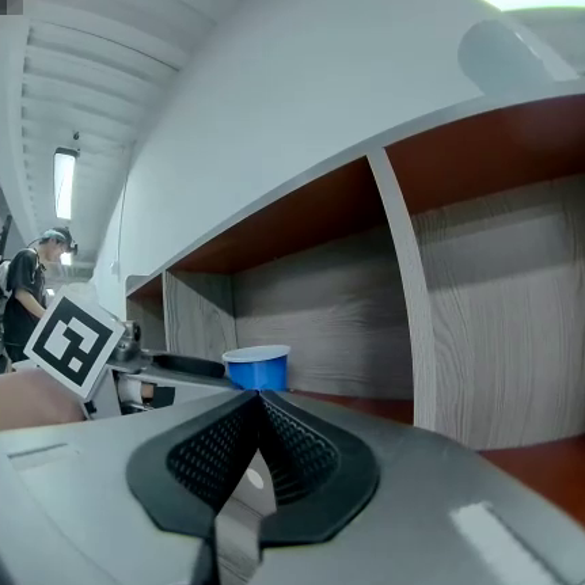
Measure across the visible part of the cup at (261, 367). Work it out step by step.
Actual span ≈ 6.3 cm
Opposite edges: (225, 367), (287, 367)
Span in pixels = 287 − 225 = 62 px
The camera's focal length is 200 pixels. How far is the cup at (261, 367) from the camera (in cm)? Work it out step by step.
Distance = focal length × actual span / span in pixels = 200 × 6.3 / 62 = 20.3 cm
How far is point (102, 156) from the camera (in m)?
1.528
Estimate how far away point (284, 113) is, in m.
0.320
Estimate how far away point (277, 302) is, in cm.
32.0
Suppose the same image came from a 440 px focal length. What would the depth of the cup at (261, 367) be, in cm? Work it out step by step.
Distance = focal length × actual span / span in pixels = 440 × 6.3 / 62 = 44.7 cm
